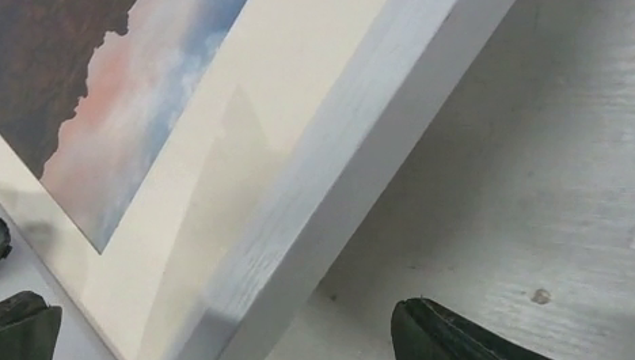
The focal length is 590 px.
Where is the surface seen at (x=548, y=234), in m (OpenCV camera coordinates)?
(0.071, 0.017, 0.194)

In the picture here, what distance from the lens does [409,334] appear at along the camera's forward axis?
139mm

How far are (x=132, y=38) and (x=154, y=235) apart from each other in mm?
71

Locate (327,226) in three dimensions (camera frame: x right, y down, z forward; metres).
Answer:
(0.002, 0.011, 0.141)

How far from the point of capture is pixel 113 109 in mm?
200

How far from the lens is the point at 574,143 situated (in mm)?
189

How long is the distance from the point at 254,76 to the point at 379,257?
9.2cm

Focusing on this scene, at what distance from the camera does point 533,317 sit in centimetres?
19.7

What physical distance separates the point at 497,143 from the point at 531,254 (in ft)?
0.12

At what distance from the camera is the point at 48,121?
0.712 ft

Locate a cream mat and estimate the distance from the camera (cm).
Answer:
(303,71), 16.5 cm

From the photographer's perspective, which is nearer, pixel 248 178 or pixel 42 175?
pixel 248 178

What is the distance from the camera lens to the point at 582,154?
0.617 ft

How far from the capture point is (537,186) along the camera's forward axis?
196mm

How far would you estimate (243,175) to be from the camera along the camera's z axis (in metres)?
0.17

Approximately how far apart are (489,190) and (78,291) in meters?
0.14

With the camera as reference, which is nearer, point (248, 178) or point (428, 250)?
point (248, 178)
